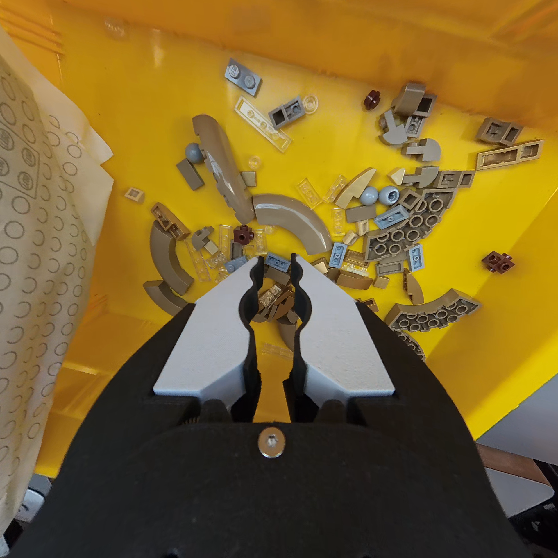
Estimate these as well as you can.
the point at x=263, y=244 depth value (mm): 151
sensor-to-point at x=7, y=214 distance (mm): 77
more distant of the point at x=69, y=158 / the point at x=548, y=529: point at x=548, y=529
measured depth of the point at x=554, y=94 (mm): 81
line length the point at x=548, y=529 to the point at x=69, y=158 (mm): 2375
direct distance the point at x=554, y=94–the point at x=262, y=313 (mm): 165
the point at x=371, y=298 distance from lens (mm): 161
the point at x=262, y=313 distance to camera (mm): 169
